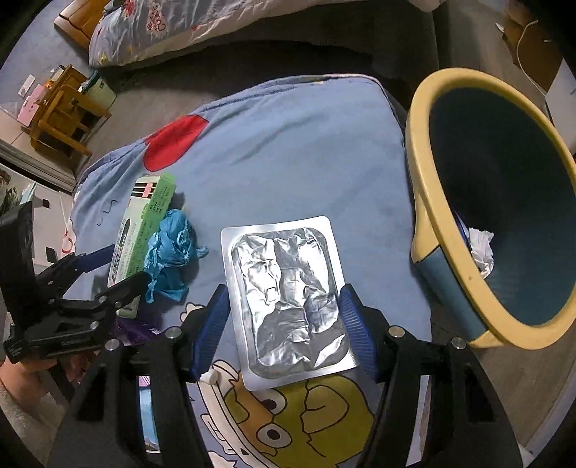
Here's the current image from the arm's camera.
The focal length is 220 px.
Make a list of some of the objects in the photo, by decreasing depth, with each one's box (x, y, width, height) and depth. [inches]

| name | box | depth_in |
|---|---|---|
| blue crumpled plastic wrapper | [144, 210, 64, 93] | 5.7 |
| purple plastic wrapper | [115, 317, 47, 28] | 5.7 |
| cardboard box | [108, 173, 68, 146] | 5.6 |

